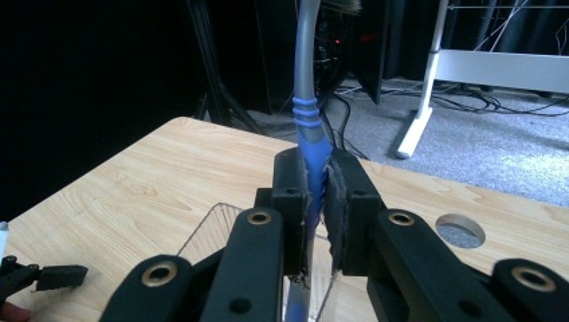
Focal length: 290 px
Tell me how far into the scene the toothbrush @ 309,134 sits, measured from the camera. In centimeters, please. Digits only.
9.6
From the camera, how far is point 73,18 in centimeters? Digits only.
92.1
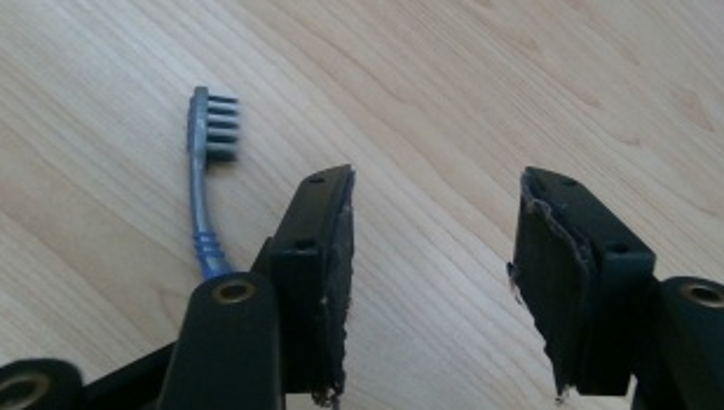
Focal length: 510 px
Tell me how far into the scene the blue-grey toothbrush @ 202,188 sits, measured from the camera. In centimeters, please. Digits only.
18.2
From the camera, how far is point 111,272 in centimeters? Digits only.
16.6
